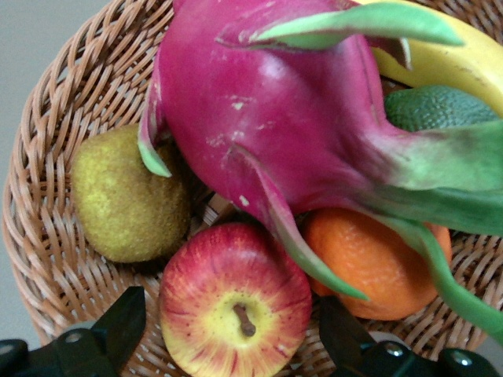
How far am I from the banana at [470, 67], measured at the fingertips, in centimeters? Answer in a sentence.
The banana at [470, 67] lies roughly 18.7 centimeters from the fingertips.
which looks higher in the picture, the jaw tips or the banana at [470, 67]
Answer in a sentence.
The banana at [470, 67] is higher in the picture.
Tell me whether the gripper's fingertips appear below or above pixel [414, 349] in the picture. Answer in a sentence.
In the picture, the gripper's fingertips are above pixel [414, 349].
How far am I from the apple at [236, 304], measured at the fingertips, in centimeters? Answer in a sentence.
The apple at [236, 304] lies roughly 4.0 centimeters from the fingertips.
